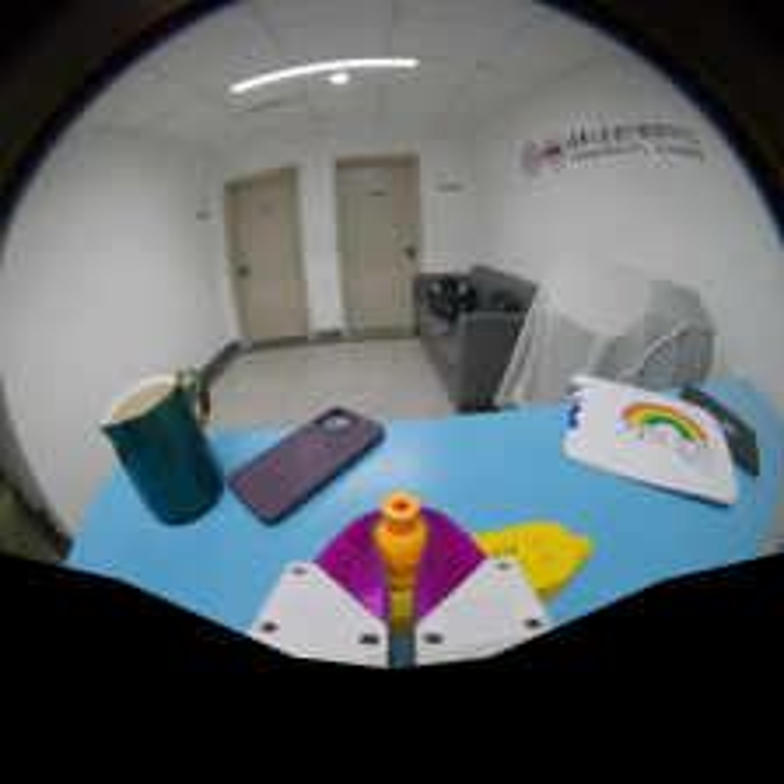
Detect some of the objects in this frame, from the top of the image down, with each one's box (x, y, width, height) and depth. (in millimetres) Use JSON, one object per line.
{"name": "beige door", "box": [336, 158, 84, 171], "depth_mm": 2904}
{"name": "beige door", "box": [228, 172, 80, 171], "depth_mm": 3118}
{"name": "white sheet", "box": [497, 259, 217, 151], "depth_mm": 685}
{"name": "gray sofa", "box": [413, 266, 126, 147], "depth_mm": 1643}
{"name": "black bag", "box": [430, 276, 50, 46], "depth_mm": 2514}
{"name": "black bag", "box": [483, 290, 39, 22], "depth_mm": 2043}
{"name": "green ceramic pitcher", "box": [102, 368, 122, 154], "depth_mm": 189}
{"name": "purple phone case", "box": [228, 406, 157, 116], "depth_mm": 264}
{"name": "yellow plastic object", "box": [472, 522, 120, 80], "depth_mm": 158}
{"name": "yellow plastic object", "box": [392, 592, 21, 45], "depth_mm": 140}

